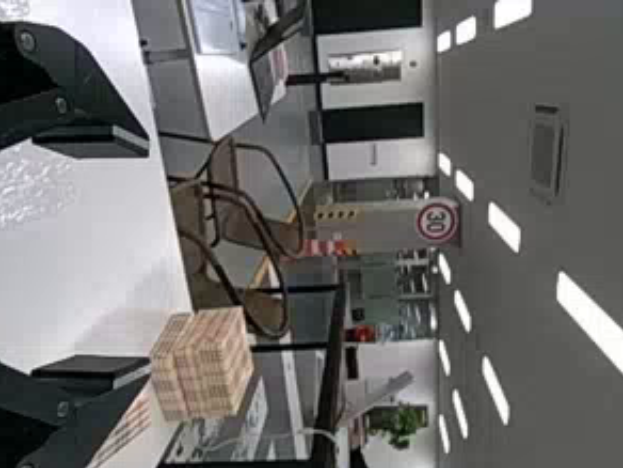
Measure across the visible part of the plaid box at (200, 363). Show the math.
True size ≈ 13.8 cm
Opposite edges: (196, 312), (205, 418)
Apparent size = √((205 − 196)² + (418 − 312)²) = 106 px
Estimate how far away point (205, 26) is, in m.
1.119
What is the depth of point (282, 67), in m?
2.035
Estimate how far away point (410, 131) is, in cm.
776.2
